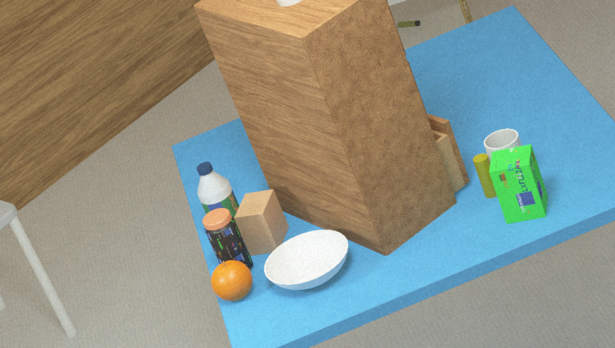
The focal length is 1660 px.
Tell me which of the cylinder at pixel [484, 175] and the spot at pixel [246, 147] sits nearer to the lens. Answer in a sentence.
The cylinder at pixel [484, 175] is closer.
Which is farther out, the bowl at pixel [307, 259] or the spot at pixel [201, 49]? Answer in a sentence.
The more distant is the spot at pixel [201, 49].
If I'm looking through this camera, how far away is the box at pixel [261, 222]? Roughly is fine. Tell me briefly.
Somewhere near 322cm.
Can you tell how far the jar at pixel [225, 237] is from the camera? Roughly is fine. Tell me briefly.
316cm from the camera.
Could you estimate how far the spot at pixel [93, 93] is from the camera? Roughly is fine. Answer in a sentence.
That's 581cm.
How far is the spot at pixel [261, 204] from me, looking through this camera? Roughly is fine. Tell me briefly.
323cm.
